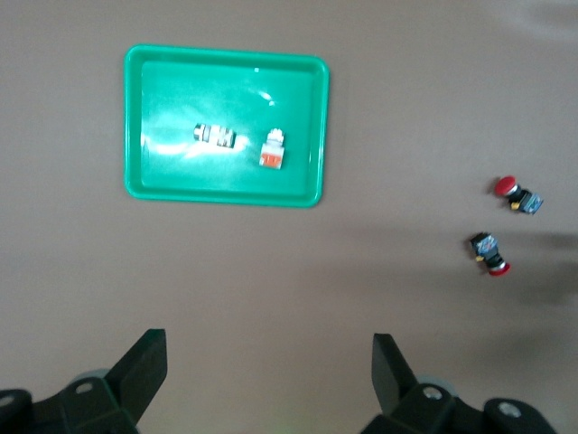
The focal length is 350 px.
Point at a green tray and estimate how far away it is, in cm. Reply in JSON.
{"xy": [251, 94], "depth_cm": 60.3}
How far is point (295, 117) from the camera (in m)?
0.61
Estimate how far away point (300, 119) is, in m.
0.61
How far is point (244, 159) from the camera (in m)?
0.62
